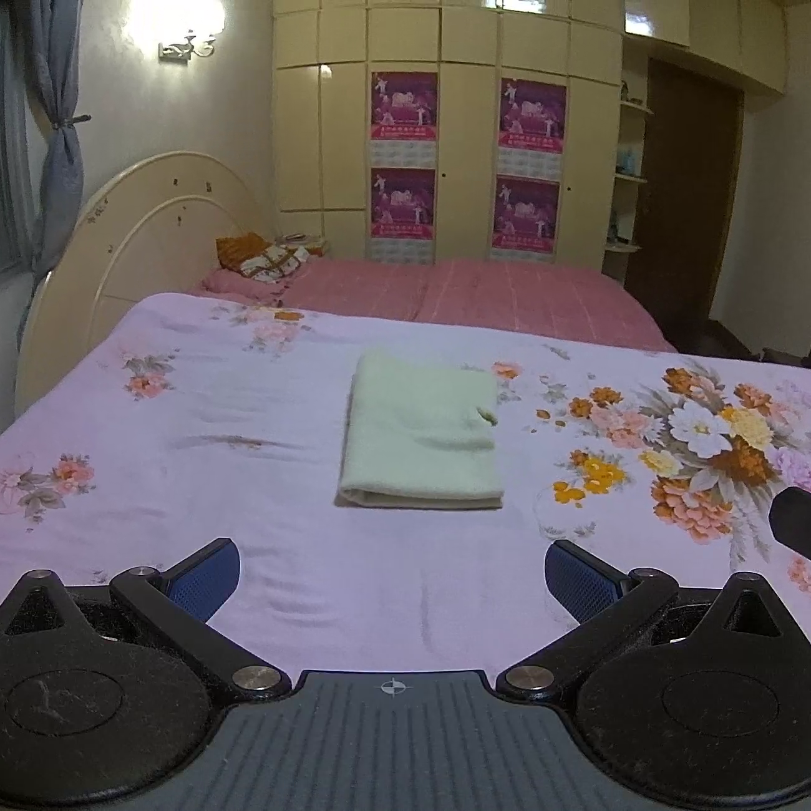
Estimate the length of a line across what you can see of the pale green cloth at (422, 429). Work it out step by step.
Actual span ~ 18.8 cm
Edges: (347, 427), (491, 432)
Span in pixels = sqrt((491 - 347)**2 + (432 - 427)**2) = 144 px
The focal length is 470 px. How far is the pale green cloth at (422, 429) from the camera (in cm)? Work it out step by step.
Depth = focal length * actual span / span in pixels = 470 * 18.8 / 144 = 61.4 cm
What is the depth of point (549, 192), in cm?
240.0
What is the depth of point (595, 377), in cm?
77.0
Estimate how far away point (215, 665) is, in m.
0.064
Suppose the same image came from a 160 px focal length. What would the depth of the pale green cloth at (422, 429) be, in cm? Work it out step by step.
Depth = focal length * actual span / span in pixels = 160 * 18.8 / 144 = 20.9 cm
